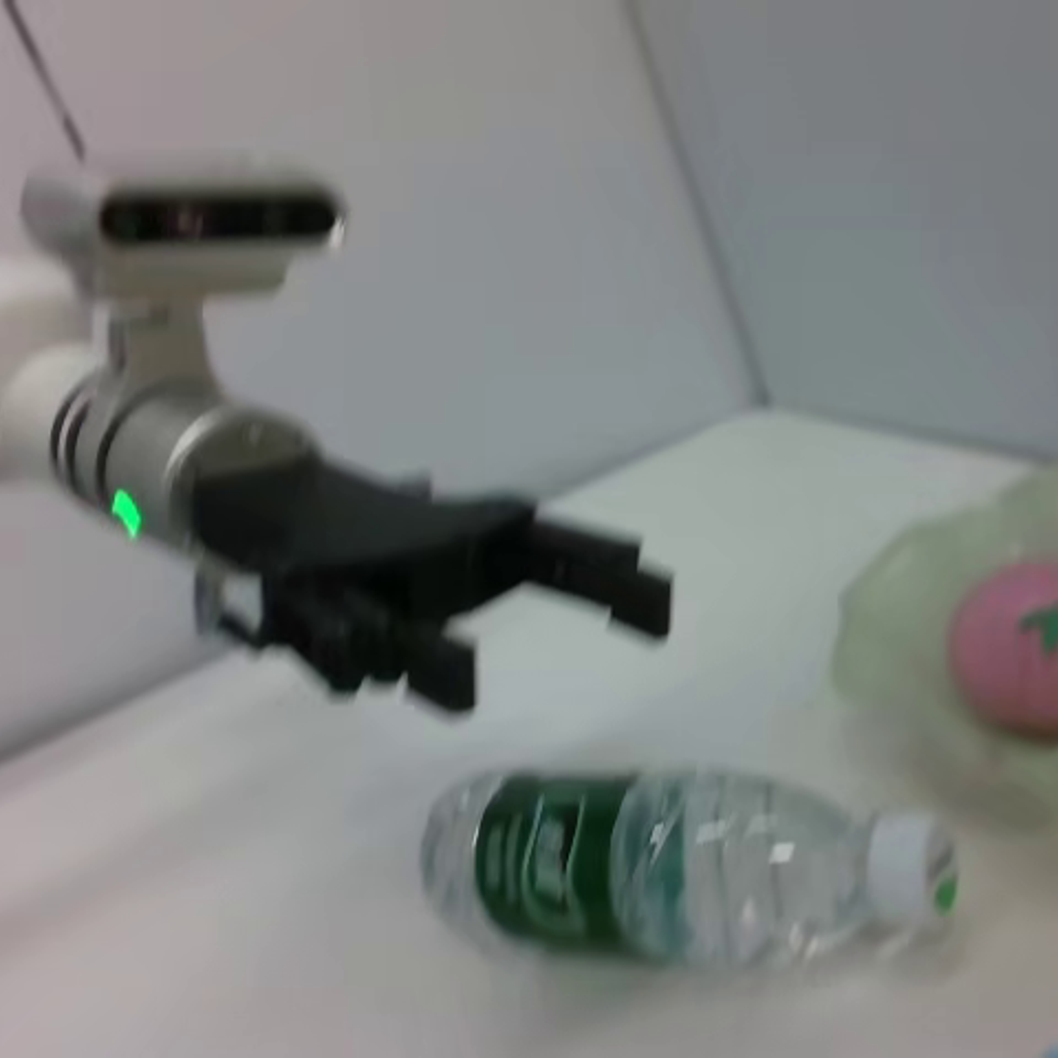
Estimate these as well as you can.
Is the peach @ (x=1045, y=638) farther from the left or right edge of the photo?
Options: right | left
left
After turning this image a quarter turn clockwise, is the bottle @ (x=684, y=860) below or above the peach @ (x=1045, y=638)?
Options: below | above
above
